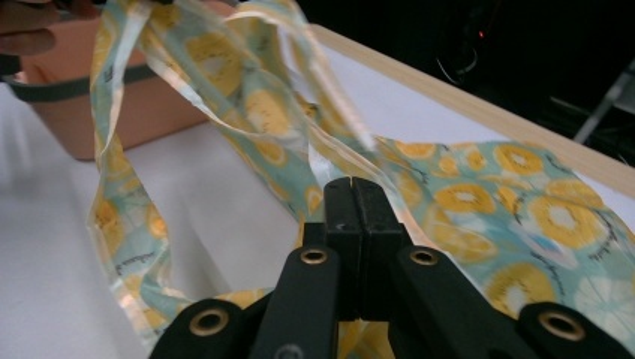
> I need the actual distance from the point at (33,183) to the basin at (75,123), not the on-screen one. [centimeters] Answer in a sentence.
In the real scene, the point at (33,183) and the basin at (75,123) are separated by 7.6 centimeters, point to point.
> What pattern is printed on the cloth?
Yellow citrus fruit slices
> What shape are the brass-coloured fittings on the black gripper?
They are round rings with a hole in the middle.
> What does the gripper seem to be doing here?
Handling a piece of fabric
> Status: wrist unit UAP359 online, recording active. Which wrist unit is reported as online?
UAP359
